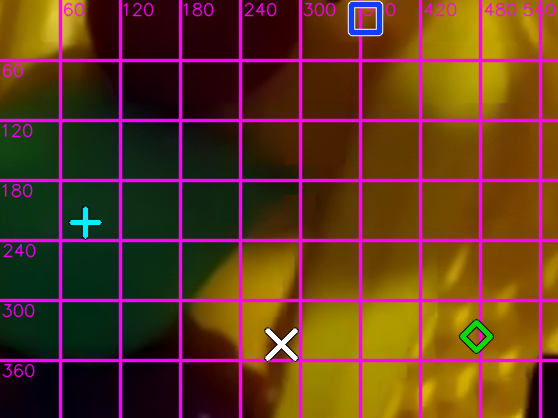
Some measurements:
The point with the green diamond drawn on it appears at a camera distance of 19.6cm.
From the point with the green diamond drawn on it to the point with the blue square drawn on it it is 9.0cm.
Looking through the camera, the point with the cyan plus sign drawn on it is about 14.5cm away.
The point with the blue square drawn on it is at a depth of 18.0cm.
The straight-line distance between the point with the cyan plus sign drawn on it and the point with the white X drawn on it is 7.7cm.
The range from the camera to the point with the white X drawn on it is 20.1cm.
